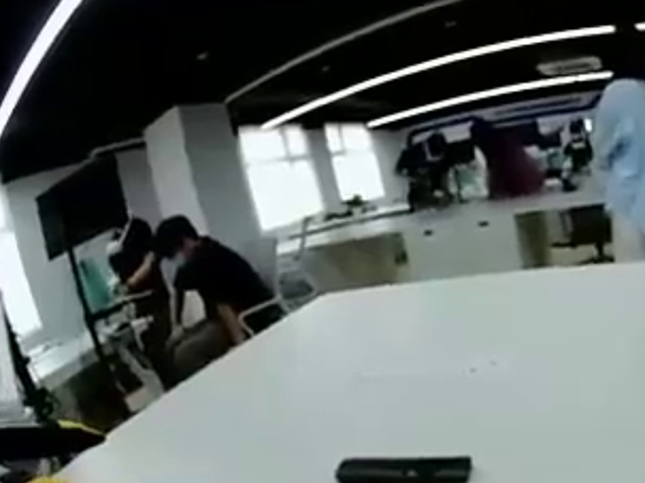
Question: Measure how far the spot at (414, 111) and the spot at (569, 273) are from each other.
(A) 4.34 metres
(B) 2.02 metres
Answer: A

Question: how much further back is the spot at (569, 273) compared to the spot at (501, 362)
(A) 1.38 metres
(B) 0.35 metres
(C) 2.75 metres
(D) 0.69 metres
Answer: B

Question: Report the point-to-point distance between the spot at (307, 294) and the spot at (179, 184).
(A) 2.14 metres
(B) 1.02 metres
(C) 4.49 metres
(D) 0.48 metres
Answer: A

Question: Please tell me the depth of the spot at (307, 294) as seen from the camera.
(A) 1.45 metres
(B) 2.79 metres
Answer: B

Question: Measure how far the spot at (345, 184) and the spot at (77, 281) are from each other.
(A) 14.83 metres
(B) 3.75 metres
(C) 29.49 metres
(D) 7.46 metres
Answer: B

Question: Guess how far the spot at (179, 184) is from the lens.
(A) 4.21 metres
(B) 2.57 metres
Answer: A

Question: Please report the distance between the lens and the spot at (414, 111).
(A) 10.76 metres
(B) 4.98 metres
Answer: B

